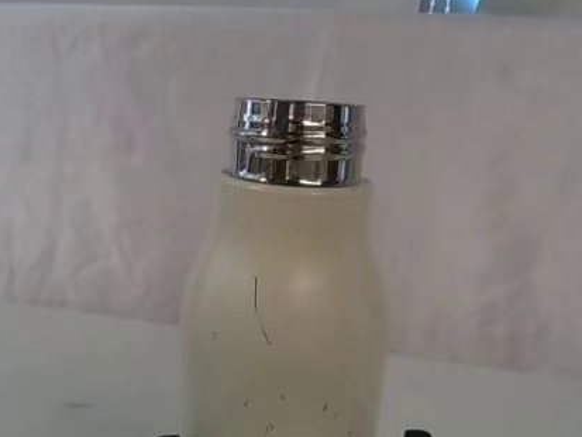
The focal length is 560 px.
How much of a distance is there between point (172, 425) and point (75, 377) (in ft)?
0.360

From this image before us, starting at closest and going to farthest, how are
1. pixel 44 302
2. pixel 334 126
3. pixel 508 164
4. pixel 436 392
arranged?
1. pixel 334 126
2. pixel 436 392
3. pixel 508 164
4. pixel 44 302

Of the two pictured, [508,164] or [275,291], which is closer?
[275,291]

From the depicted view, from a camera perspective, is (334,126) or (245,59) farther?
(245,59)

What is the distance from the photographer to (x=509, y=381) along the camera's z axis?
1.581 ft

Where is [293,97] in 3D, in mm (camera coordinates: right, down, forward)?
(2, -116, 553)

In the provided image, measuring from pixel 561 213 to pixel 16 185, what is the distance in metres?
0.576

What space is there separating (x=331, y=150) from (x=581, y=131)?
0.448 metres

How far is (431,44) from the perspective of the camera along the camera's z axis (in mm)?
526

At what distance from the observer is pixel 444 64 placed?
0.527m

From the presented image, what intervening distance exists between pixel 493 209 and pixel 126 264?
393 mm

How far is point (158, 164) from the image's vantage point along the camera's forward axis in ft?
1.937

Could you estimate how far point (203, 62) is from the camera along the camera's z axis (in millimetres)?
563

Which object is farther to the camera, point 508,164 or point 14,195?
point 14,195

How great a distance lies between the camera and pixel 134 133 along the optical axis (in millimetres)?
589

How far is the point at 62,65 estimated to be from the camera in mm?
590

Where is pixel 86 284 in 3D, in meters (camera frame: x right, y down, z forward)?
(-0.238, 0.076, 0.633)

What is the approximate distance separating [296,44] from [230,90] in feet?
0.256

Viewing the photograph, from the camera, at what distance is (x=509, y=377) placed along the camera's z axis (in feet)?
1.611

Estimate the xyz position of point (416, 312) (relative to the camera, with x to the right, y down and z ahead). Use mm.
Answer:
(129, 97, 573)

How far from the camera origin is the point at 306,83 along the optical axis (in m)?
0.548

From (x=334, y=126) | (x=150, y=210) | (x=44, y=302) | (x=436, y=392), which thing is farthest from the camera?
(x=44, y=302)

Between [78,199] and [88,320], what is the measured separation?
0.475 feet
